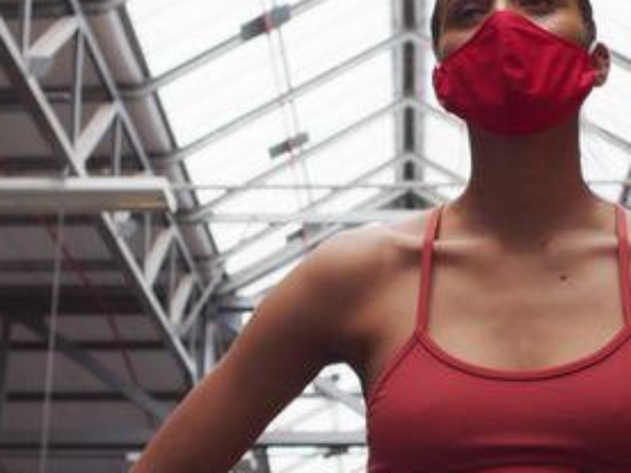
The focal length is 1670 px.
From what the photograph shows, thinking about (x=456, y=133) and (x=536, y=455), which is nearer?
(x=536, y=455)

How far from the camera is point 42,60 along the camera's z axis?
9399mm

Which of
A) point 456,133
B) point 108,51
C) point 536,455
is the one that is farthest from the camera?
point 456,133

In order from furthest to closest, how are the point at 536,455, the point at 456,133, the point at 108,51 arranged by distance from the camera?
the point at 456,133, the point at 108,51, the point at 536,455

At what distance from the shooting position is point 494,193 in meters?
1.57

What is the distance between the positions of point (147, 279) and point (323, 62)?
2.11 meters

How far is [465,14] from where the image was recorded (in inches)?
61.7

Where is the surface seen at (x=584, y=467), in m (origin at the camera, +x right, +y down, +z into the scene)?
(0.22, 0.19, 1.37)

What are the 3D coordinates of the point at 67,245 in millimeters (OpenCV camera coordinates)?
(-2002, 74, 13661)

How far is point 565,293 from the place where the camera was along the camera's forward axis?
1.48 meters

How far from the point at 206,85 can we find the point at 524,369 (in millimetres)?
10871

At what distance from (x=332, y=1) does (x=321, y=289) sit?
10.5 meters

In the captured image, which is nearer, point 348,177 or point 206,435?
point 206,435

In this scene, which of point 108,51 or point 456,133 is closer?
point 108,51

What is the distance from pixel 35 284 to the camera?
47.6 feet

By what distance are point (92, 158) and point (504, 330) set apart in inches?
453

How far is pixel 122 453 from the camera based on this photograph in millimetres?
14984

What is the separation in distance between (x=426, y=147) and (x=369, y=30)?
7.77 ft

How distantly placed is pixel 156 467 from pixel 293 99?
447 inches

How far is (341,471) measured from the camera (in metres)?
18.9

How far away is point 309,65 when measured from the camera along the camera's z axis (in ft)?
41.1

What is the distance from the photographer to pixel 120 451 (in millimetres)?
14418

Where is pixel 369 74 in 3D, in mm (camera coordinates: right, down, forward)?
(425, -1283, 13207)
